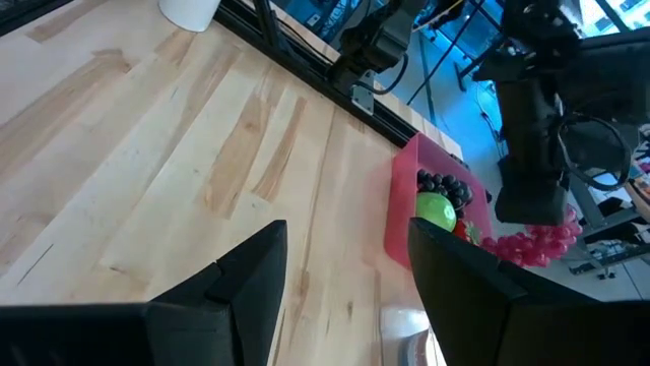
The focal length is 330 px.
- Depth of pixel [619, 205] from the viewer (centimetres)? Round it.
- 284 centimetres.
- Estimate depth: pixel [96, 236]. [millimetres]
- 278 millimetres.
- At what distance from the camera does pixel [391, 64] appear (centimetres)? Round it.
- 53 centimetres.
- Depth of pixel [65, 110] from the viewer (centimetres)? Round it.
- 32 centimetres.
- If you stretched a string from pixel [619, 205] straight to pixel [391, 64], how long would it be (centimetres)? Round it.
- 340 centimetres.
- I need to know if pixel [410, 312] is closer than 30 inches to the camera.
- Yes.
